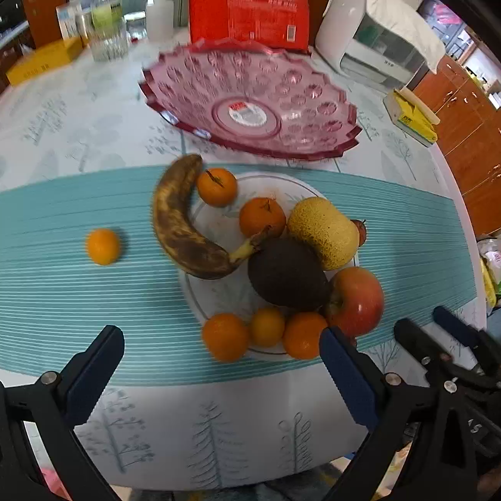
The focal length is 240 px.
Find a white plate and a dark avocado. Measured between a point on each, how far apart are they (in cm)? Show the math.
White plate: pixel (230, 295), depth ≈ 22.1 cm
Dark avocado: pixel (286, 273), depth ≈ 17.9 cm
Offset across the image ≈ 4.7 cm
Depth offset = 22.1 - 17.9 = 4.2 cm
Distance = sqrt(offset across the image^2 + depth offset^2) = sqrt(4.7^2 + 4.2^2) = 6.3 cm
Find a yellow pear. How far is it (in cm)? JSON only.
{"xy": [316, 221], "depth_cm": 18.6}
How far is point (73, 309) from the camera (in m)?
0.197
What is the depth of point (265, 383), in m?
0.202
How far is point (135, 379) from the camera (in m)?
0.189
